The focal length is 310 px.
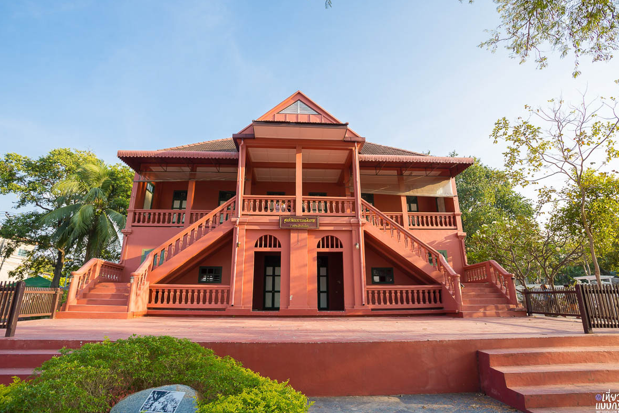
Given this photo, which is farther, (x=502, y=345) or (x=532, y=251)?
(x=532, y=251)

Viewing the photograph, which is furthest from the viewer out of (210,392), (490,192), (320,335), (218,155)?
(490,192)

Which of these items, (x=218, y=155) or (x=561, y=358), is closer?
(x=561, y=358)

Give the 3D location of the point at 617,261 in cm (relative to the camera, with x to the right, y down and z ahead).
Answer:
(2391, 427, 2458)

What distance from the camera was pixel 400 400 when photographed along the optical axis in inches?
179

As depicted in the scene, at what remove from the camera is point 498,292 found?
36.3ft

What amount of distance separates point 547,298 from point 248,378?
10152mm

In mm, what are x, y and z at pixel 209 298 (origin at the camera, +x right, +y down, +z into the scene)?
(-3745, 3422, 11733)

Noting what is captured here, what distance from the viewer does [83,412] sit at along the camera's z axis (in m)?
2.90

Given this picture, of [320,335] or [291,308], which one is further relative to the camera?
[291,308]

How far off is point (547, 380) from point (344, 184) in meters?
10.4

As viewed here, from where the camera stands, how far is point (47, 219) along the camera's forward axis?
15.6m

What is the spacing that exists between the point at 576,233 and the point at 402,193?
7.01m

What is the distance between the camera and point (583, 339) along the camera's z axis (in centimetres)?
543

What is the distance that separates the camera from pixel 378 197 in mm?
15355

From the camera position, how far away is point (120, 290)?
10.4 m

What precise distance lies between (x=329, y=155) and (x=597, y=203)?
10.2 m

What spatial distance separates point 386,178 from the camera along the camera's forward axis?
570 inches

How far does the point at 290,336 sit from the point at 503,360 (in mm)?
3426

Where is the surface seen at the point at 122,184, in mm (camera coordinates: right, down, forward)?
(-12121, -1466, 20222)

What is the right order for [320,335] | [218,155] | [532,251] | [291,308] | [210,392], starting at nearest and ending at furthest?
[210,392] < [320,335] < [291,308] < [218,155] < [532,251]

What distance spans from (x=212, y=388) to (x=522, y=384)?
4.19 meters

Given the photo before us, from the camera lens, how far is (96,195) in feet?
56.3
